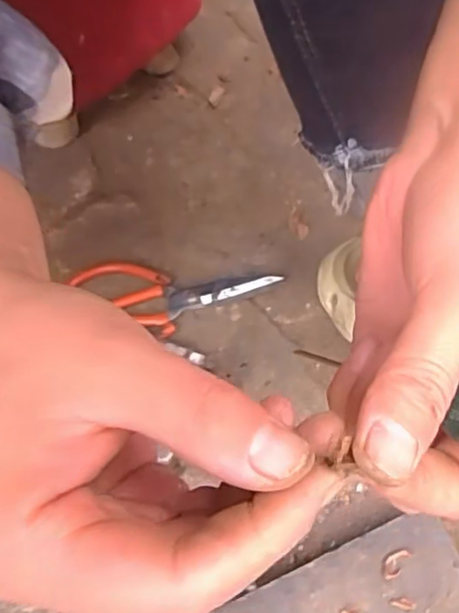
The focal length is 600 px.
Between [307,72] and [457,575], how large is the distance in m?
0.33

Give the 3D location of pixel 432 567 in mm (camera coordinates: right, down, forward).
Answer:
(137, 174, 387)

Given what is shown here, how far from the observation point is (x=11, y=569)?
0.479 feet

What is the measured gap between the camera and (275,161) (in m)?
0.64

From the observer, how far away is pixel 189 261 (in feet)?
1.97

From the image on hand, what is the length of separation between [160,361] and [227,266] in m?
0.43

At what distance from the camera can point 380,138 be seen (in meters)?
0.34

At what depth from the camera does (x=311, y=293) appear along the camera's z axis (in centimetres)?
56.7

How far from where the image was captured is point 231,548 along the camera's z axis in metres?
0.14

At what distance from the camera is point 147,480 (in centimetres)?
19.9

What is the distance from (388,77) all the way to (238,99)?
404 mm

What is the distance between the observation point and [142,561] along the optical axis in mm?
146

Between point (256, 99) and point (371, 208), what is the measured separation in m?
0.53

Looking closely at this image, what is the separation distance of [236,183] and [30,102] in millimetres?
352

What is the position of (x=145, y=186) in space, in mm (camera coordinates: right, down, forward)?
(-79, -126, 651)

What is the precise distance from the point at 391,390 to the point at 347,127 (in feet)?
0.76

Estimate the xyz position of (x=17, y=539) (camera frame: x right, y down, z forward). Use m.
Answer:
(-0.044, 0.051, 0.147)

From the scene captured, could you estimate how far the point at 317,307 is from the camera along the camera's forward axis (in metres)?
0.56
